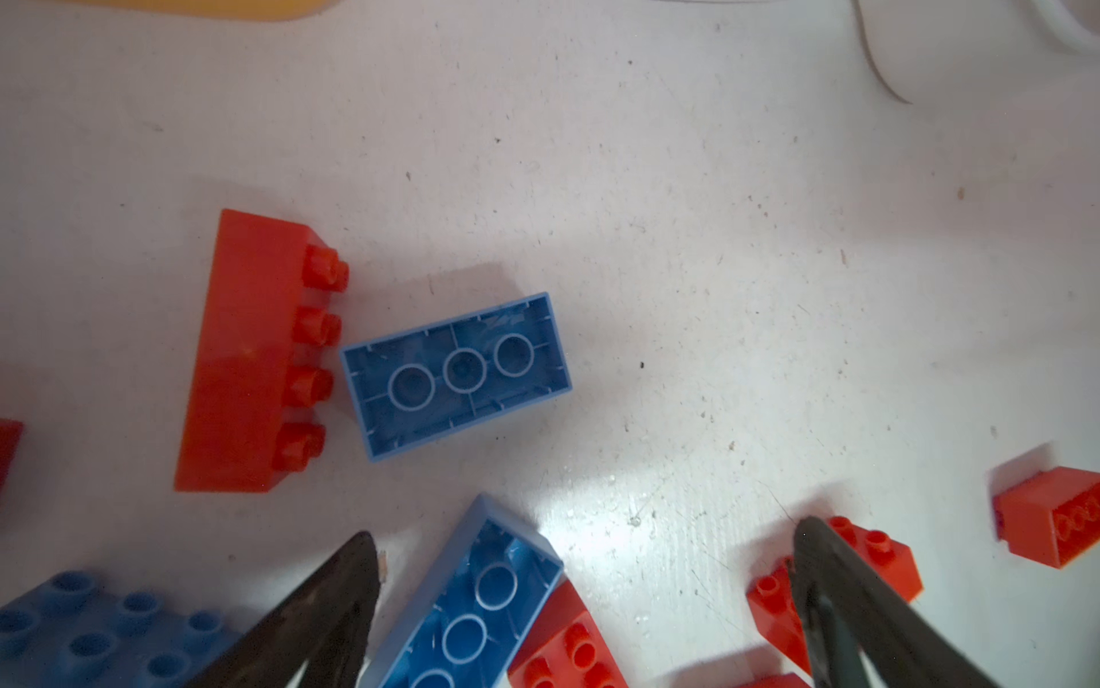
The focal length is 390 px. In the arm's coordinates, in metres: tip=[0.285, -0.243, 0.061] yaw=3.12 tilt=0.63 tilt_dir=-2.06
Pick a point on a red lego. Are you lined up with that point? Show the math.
Red lego: pixel (250, 357)
Where the gripper would land, going straight down: (508, 500)
Offset right in the picture: about -0.071 m
Offset up in the picture: about 0.045 m
Picture right, in the arm's axes = (cos(yaw), sin(yaw)) = (cos(3.12), sin(3.12)) = (-1.000, 0.022)
Picture up, in the arm's axes = (-sin(yaw), cos(yaw)) = (-0.022, -1.000)
Move = offset right * picture right + offset up * picture up = -0.071 * (-1.000, 0.022) + 0.045 * (-0.022, -1.000) = (0.070, -0.047) m
Target = tip + move = (0.285, -0.243) + (0.070, -0.047) = (0.355, -0.290) m
Length of the move = sqrt(0.070^2 + (-0.047)^2) = 0.084 m
Lined up (within 0.02 m)? 0.084 >= 0.02, so no
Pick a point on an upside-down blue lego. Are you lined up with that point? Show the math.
Upside-down blue lego: pixel (470, 614)
Where the gripper would land, going straight down: (508, 500)
Offset right in the picture: about -0.014 m
Offset up in the picture: about -0.025 m
Picture right, in the arm's axes = (cos(yaw), sin(yaw)) = (cos(3.12), sin(3.12)) = (-1.000, 0.022)
Picture up, in the arm's axes = (-sin(yaw), cos(yaw)) = (-0.022, -1.000)
Move = offset right * picture right + offset up * picture up = -0.014 * (-1.000, 0.022) + (-0.025) * (-0.022, -1.000) = (0.015, 0.025) m
Target = tip + move = (0.285, -0.243) + (0.015, 0.025) = (0.300, -0.218) m
Length of the move = sqrt(0.015^2 + 0.025^2) = 0.029 m
Lined up (within 0.02 m)? 0.029 >= 0.02, so no
